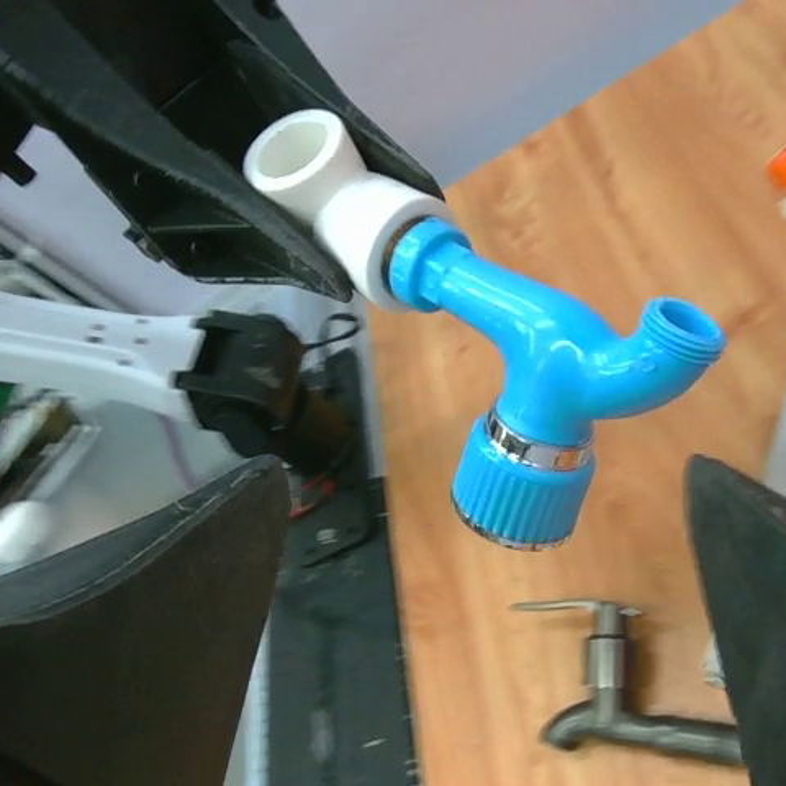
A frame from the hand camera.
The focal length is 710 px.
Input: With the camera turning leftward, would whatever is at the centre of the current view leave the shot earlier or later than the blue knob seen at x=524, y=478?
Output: Later.
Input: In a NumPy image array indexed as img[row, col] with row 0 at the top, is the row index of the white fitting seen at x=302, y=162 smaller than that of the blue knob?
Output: Yes.
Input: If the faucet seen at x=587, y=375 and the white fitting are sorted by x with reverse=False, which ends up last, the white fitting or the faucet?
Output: The faucet.
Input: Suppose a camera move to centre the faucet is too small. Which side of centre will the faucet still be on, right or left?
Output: Right.
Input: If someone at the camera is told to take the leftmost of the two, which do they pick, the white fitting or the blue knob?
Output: The white fitting.
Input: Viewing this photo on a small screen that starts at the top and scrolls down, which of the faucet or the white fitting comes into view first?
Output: The white fitting.
